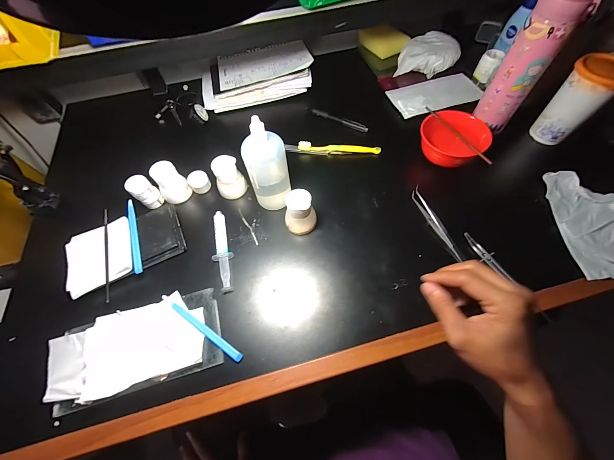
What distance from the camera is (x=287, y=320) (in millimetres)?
355

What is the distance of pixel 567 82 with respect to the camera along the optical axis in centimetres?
41.7

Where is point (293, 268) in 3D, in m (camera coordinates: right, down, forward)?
(-0.020, 0.058, 0.388)

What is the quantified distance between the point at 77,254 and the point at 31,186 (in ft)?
0.45

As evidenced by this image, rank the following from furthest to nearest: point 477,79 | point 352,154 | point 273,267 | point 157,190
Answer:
point 477,79 → point 352,154 → point 157,190 → point 273,267

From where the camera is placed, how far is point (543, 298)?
0.35 m

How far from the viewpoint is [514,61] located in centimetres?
40.0

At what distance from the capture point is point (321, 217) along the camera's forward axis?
427mm

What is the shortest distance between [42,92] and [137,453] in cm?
104.7

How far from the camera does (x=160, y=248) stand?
0.39m

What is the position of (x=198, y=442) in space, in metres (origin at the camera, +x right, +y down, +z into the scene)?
(-0.211, 0.412, 0.500)

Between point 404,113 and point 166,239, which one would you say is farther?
point 404,113

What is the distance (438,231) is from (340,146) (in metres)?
0.23

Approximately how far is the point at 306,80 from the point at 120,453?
47.26 inches

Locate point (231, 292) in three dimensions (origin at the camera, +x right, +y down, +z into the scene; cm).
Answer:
(-11.0, 9.2, 37.6)

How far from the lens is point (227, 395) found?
0.31 m

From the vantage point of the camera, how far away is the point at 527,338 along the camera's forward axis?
240 mm

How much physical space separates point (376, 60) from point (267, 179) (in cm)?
48.1

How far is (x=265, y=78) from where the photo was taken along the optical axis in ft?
1.83

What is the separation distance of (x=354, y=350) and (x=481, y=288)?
163 mm

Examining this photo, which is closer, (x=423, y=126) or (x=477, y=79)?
(x=423, y=126)

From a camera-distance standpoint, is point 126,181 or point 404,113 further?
point 404,113

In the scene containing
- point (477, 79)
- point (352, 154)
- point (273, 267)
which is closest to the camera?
point (273, 267)
